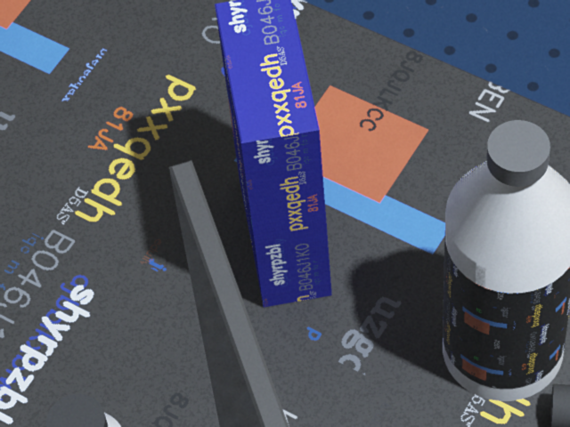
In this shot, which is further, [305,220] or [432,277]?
[432,277]

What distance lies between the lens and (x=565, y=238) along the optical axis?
0.971m

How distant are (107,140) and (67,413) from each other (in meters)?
0.257

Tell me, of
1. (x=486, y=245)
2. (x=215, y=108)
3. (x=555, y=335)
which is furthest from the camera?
(x=215, y=108)

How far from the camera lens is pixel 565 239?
972mm

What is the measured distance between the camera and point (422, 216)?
1.158m

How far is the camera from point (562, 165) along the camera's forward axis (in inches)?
46.13

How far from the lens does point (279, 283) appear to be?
1111mm

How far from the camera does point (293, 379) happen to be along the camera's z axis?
110.6 cm

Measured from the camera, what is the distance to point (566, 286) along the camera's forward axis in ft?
3.313

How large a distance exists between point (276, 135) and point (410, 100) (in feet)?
0.764

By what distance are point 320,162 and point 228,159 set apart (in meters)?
0.182

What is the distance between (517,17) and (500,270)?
1142 mm

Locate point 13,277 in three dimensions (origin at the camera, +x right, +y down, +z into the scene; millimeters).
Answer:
(-160, 38, 1152)

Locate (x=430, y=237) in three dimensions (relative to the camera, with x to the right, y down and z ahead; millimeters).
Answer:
(86, 14, 1151)

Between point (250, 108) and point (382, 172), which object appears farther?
point (382, 172)

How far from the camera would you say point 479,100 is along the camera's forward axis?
120.0cm
